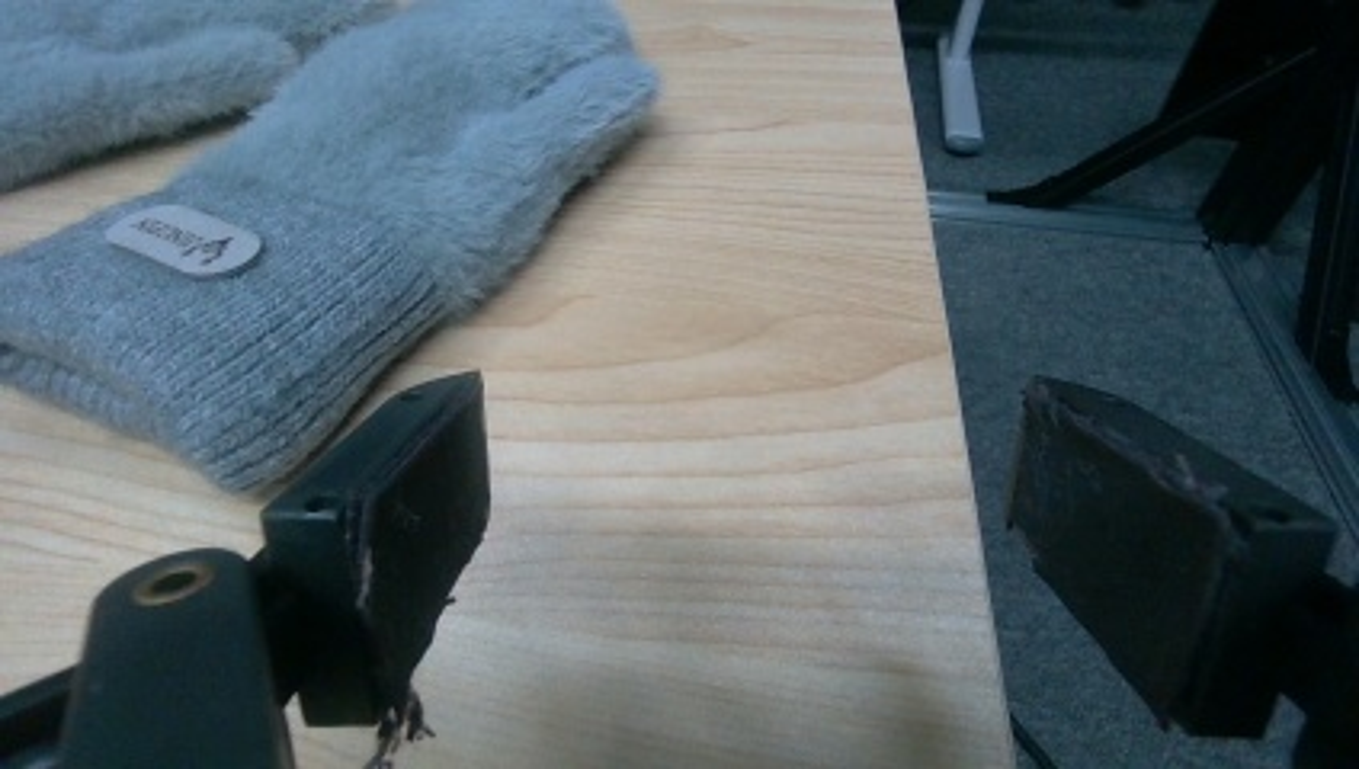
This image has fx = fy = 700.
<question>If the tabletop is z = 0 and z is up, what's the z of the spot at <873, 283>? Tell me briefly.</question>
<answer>It's 0.0 cm up.</answer>
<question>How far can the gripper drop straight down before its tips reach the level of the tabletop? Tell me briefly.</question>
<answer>I'd estimate 3.2 cm.</answer>
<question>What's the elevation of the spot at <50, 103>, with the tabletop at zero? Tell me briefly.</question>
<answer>It's 2.2 cm up.</answer>
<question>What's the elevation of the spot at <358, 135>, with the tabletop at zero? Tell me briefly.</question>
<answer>It's 3.1 cm up.</answer>
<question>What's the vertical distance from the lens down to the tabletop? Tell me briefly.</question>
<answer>The camera is at 12.0 cm.</answer>
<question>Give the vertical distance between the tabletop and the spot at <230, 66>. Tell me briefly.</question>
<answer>Its height is 2.1 cm.</answer>
